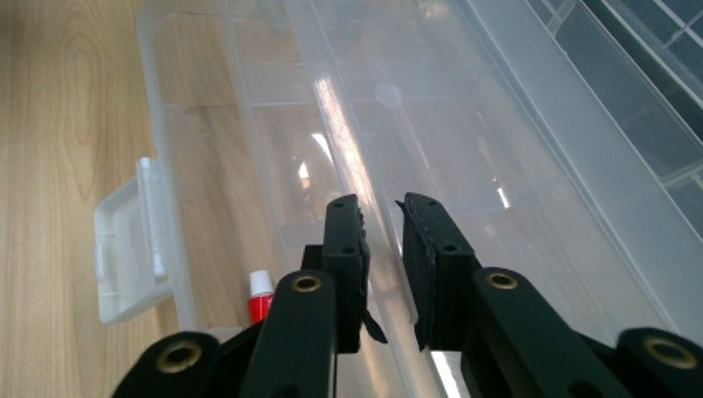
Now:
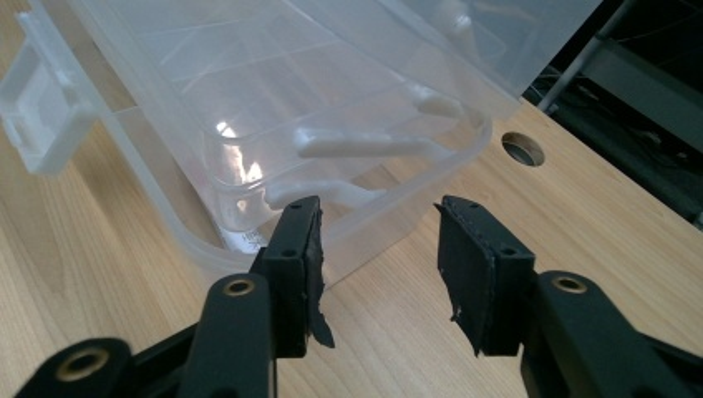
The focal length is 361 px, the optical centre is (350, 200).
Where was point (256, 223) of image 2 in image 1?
hidden
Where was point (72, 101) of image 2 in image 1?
[159, 282]
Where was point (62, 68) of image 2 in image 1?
[160, 248]
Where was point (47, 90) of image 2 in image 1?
[142, 231]
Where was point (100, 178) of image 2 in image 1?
hidden
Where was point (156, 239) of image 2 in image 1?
hidden
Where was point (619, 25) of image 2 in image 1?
out of view
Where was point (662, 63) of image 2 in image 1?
out of view
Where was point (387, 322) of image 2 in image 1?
out of view
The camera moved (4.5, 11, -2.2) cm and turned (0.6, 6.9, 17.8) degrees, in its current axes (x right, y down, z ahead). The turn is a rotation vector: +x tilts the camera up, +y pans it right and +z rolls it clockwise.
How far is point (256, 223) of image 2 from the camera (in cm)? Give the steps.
In image 1: hidden, so can't triangulate
Depth ≈ 24.6 cm
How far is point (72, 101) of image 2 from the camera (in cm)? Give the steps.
In image 1: (159, 282)
Lens distortion: small
With the camera's turn undone = (159, 282) rotated by (-0.6, -6.9, -17.8) degrees = (138, 357)
Disparity in y = 357 - 101 = 256 px
Pixels from centre = 357 - 200 = 157 px
Depth = (focal length × move down - pixels from centre × move ahead) / disparity = (361 × 11 - 157 × (-2.2)) / 256 = (3971 - (-345.4)) / 256 = 4316.4 / 256 = 16.9 cm
